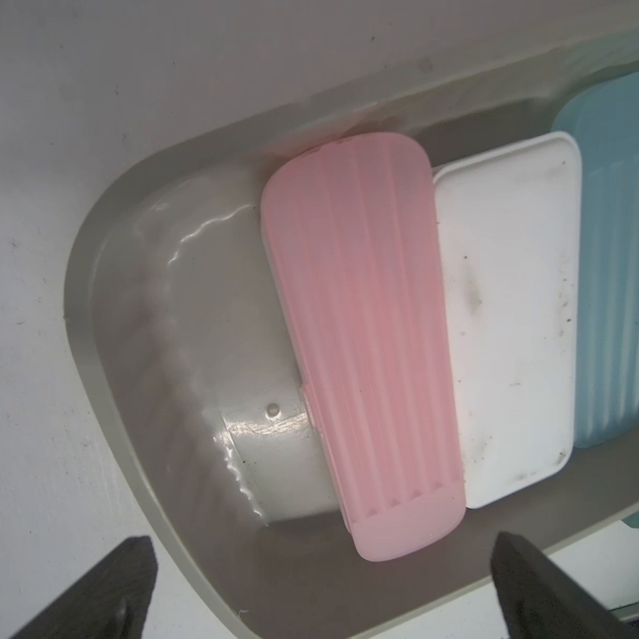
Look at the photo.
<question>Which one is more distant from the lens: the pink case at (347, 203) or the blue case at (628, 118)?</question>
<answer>The blue case, I'd say.</answer>
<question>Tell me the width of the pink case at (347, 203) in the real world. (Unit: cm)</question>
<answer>My estimate is 8.1 cm.</answer>
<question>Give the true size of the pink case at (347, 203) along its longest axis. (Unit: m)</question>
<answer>About 0.228 m.</answer>
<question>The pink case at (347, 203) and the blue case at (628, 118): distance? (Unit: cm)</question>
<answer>roughly 17.4 cm</answer>
